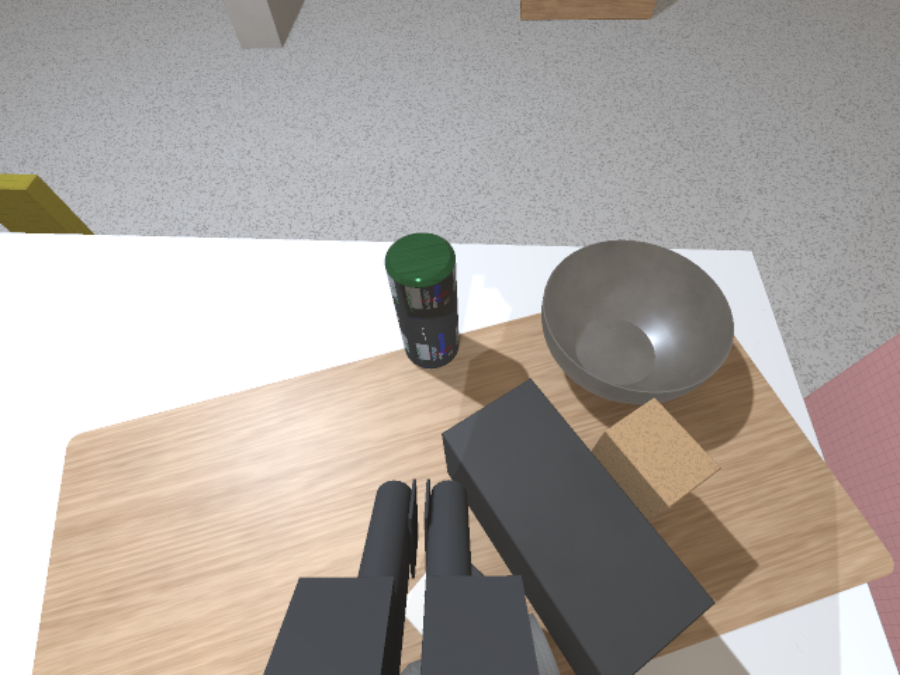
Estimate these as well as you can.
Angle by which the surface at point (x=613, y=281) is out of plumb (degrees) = 36
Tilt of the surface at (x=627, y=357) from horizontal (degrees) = 0
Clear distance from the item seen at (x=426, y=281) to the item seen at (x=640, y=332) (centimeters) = 7.2
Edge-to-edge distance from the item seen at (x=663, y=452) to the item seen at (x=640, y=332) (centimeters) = 2.2
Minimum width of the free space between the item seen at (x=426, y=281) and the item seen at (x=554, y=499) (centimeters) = 8.6
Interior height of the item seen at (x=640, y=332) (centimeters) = 6.8
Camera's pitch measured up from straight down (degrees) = 31
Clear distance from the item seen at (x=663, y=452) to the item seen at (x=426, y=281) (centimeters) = 14.9
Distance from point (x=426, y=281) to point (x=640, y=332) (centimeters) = 23.7
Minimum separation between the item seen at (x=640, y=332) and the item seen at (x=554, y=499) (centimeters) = 4.5
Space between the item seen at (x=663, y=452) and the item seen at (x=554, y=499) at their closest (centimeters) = 1.1
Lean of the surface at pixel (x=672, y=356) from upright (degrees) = 50
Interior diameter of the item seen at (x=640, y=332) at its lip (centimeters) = 15.1
